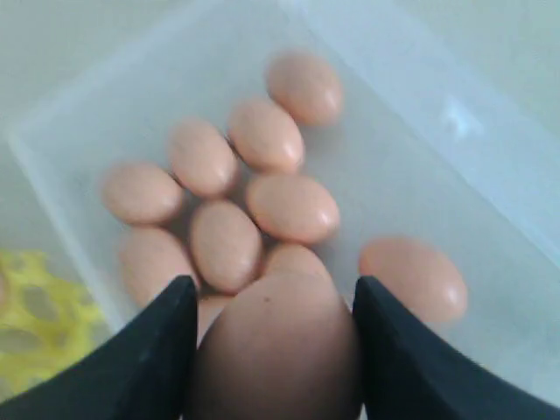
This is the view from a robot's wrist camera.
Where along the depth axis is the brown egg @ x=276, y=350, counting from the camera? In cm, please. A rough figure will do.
10 cm, roughly.

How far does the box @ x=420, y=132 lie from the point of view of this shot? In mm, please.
About 315 mm from the camera.

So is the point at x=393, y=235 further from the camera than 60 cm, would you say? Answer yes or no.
No.

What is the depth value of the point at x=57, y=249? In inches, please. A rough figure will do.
The point at x=57, y=249 sits about 12 in away.

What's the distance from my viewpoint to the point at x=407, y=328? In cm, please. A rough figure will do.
That's 9 cm.

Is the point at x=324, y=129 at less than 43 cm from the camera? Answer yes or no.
Yes.

